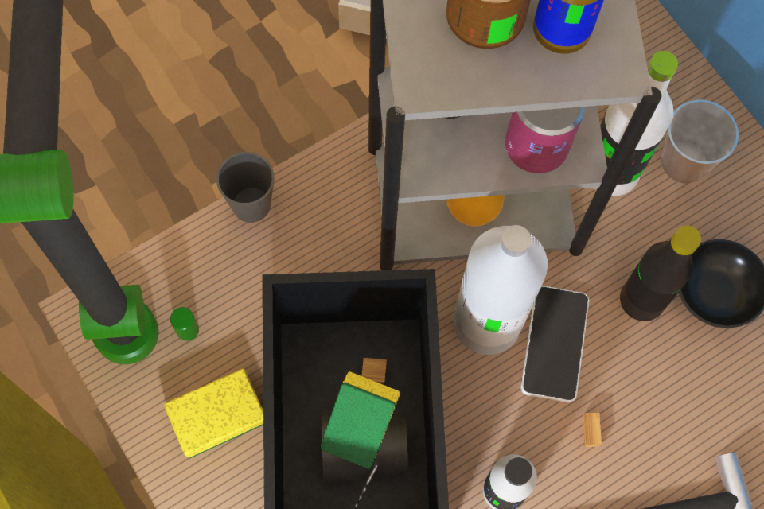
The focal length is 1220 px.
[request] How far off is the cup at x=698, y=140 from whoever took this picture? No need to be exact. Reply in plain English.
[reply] It's roughly 1.6 m from the lens.
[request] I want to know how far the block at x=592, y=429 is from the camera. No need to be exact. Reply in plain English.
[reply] Its depth is about 1.5 m.
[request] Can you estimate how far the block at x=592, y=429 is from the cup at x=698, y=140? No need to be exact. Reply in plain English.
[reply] Around 0.4 m.
